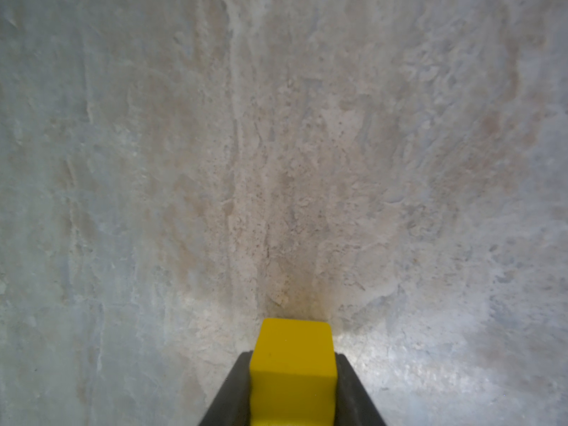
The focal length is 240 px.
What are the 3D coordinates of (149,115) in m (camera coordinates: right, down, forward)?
(-0.058, -0.039, 0.106)

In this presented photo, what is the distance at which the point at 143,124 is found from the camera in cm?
10.7

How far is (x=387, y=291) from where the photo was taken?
98 mm

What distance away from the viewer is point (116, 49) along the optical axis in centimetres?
10.5

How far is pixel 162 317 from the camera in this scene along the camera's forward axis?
0.399ft

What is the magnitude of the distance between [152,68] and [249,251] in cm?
8.2

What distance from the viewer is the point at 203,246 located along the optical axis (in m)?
0.111

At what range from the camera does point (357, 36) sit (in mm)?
87

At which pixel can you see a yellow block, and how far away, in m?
(293, 350), 0.081 m

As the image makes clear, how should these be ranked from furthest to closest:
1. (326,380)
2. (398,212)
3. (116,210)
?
(116,210) > (398,212) > (326,380)

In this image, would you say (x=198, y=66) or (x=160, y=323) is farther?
(x=160, y=323)

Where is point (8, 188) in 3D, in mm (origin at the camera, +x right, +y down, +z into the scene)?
(-143, -12, 127)

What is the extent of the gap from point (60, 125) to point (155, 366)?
122 millimetres

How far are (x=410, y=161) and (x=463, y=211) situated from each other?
2.7 cm

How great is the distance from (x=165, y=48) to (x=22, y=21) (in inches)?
2.69

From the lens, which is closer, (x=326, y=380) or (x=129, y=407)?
(x=326, y=380)

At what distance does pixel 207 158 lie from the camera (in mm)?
104

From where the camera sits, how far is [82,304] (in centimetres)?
13.0
